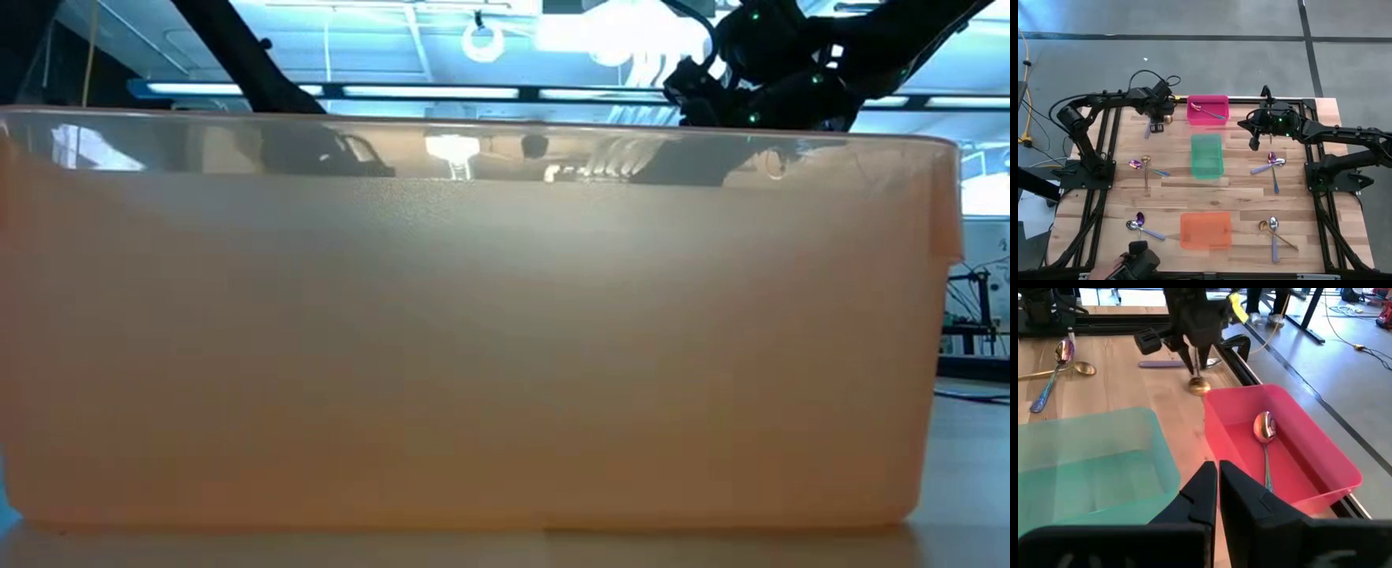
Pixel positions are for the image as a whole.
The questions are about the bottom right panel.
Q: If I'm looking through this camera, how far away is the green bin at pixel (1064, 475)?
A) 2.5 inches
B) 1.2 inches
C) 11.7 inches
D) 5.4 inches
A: C
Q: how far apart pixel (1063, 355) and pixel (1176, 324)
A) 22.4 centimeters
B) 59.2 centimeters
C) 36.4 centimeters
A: A
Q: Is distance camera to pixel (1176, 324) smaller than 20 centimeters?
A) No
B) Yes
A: A
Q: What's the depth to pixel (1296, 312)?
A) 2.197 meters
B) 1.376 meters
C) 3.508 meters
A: C
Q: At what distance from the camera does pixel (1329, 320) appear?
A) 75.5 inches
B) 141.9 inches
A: B
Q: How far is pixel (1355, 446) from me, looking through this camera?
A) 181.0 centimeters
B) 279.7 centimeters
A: A
